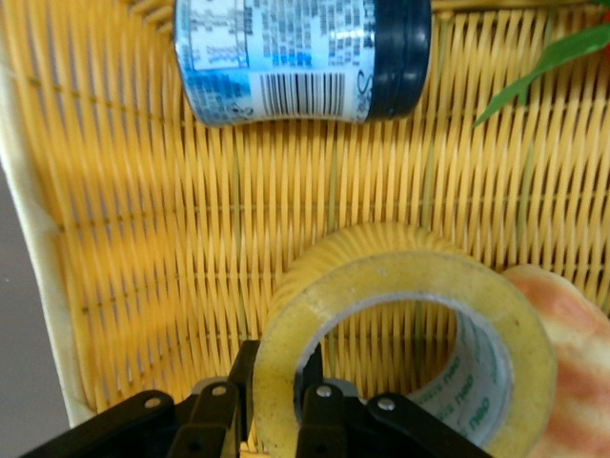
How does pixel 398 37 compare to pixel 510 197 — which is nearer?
pixel 398 37

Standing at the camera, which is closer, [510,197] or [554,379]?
[554,379]

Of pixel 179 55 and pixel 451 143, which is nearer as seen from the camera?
pixel 179 55

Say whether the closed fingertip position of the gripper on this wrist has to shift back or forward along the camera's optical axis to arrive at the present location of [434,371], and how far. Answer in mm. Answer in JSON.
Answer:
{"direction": "forward", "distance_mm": 24}

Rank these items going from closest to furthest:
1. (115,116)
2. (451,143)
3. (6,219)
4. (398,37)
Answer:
(398,37) < (115,116) < (451,143) < (6,219)

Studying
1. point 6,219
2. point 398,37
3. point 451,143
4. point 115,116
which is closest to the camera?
point 398,37

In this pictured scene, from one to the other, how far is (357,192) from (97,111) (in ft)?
0.36

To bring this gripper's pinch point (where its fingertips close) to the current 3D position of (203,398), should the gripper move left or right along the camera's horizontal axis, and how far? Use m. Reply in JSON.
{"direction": "left", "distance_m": 0.022}

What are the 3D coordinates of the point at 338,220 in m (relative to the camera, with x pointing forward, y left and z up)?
(0.174, -0.015, 0.005)

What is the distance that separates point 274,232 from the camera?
0.17 metres

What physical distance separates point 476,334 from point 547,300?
0.03m

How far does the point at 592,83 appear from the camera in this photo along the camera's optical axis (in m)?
0.15

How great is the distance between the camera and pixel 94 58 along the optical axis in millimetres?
132

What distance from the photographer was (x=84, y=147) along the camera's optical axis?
132 mm

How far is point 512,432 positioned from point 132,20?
8.32 inches

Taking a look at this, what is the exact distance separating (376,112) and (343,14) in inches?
1.25

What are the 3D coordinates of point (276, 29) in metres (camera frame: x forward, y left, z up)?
(0.112, 0.009, 0.061)

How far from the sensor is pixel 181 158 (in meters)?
0.17

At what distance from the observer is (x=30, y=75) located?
0.12 metres

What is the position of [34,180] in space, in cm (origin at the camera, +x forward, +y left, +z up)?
(11.9, 8.9, 1.6)

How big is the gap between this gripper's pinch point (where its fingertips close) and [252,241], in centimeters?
5.8

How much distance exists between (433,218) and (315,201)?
0.182 feet

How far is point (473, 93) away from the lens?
6.21 inches

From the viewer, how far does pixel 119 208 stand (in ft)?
0.49

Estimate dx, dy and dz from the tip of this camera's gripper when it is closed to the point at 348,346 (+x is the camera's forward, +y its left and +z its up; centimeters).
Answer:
(2.6, -3.2, 0.0)

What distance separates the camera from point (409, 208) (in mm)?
173
